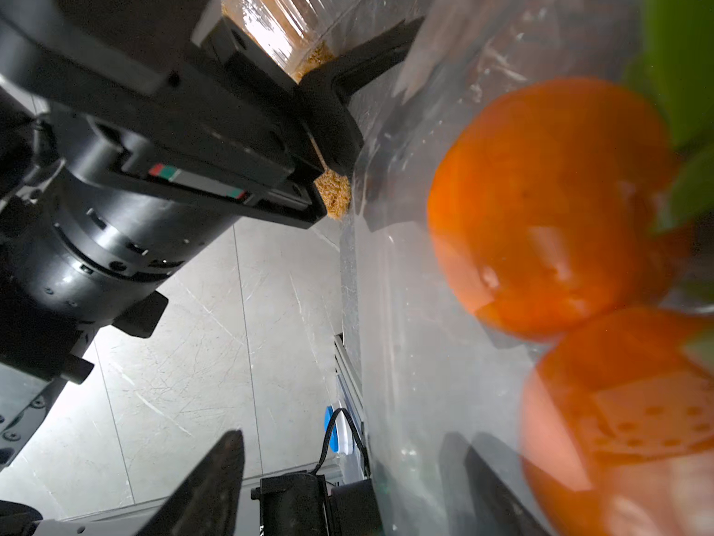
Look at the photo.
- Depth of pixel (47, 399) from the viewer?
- 135 millimetres.
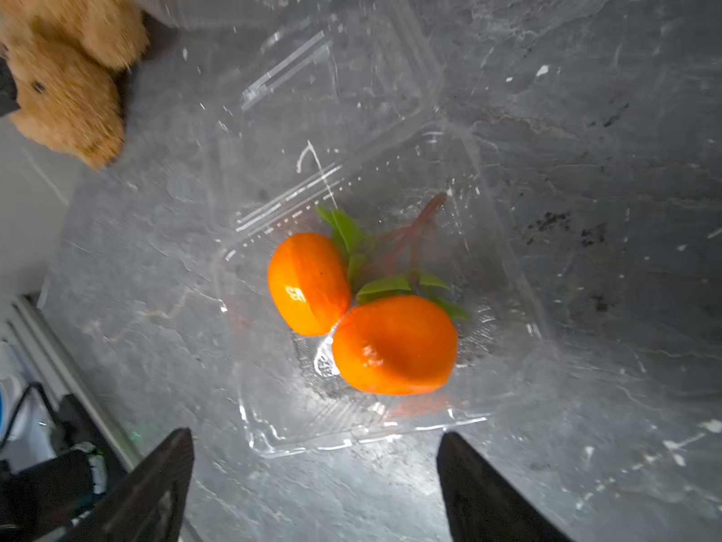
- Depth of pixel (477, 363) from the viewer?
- 190 millimetres.
